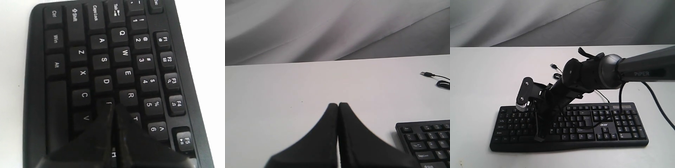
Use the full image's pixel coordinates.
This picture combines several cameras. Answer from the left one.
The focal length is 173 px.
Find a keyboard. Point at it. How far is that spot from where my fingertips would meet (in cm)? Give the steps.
Where the fingertips would meet: at (114, 125), depth ≈ 12.0 cm
Keyboard: at (38, 105), depth ≈ 14.3 cm
Ahead = object depth - fingertip depth = 14.3 - 12.0 = 2.3 cm
Right of the fingertips ≈ -6.2 cm
Down from the fingertips ≈ -1.1 cm
Total distance = √(ahead² + right² + down²) = √(2.3² + (-6.2)² + (-1.1)²) = 6.7 cm
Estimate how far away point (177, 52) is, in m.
0.15
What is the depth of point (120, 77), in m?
0.14
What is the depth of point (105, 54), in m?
0.15
